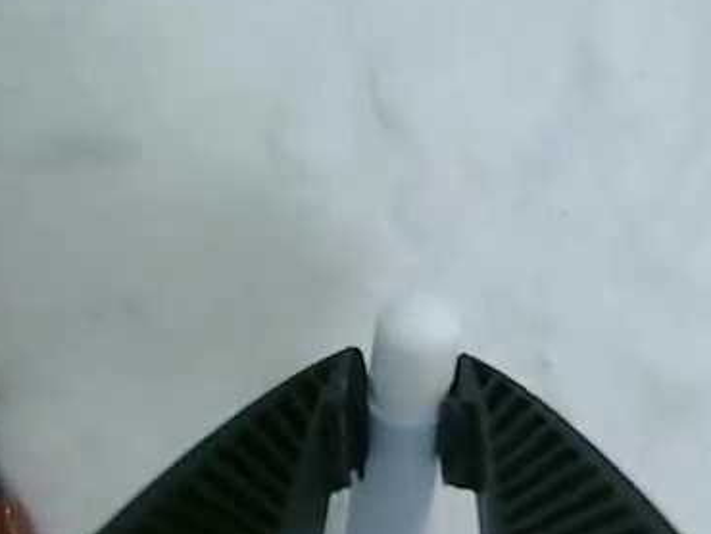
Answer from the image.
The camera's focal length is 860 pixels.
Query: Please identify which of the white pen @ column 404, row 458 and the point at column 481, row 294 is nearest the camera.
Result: white pen @ column 404, row 458
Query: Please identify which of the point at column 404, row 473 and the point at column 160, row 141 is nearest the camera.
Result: point at column 404, row 473
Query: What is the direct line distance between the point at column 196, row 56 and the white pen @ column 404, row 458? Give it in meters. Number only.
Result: 0.089
